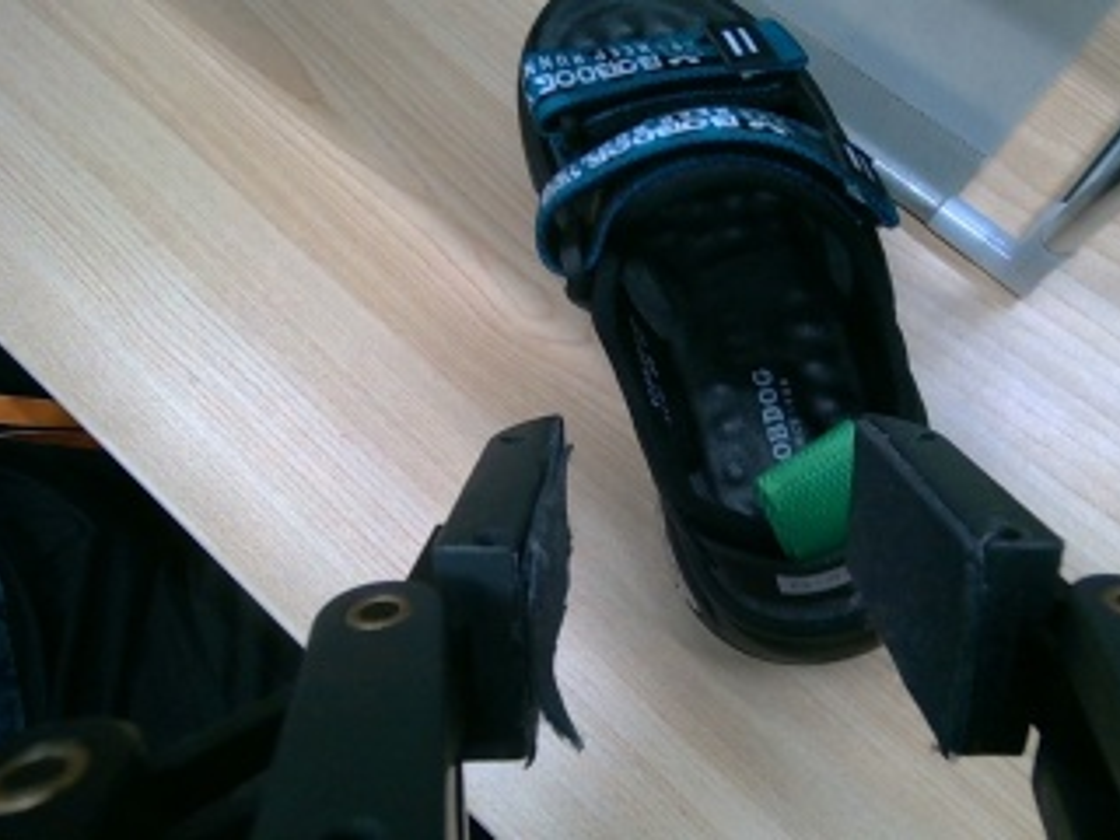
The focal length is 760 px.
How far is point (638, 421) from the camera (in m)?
0.16
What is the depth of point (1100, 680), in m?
0.06
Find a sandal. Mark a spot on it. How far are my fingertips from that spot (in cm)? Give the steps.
Where the fingertips would meet: pixel (706, 464), depth ≈ 11.2 cm
Sandal: pixel (747, 218), depth ≈ 20.5 cm
Forward = object depth - fingertip depth = 20.5 - 11.2 = 9.3 cm
Right of the fingertips ≈ 1.8 cm
Down from the fingertips ≈ -6.1 cm
Total distance = √(forward² + right² + down²) = √(9.3² + 1.8² + (-6.1)²) = 11.3 cm
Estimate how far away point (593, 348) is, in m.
0.23
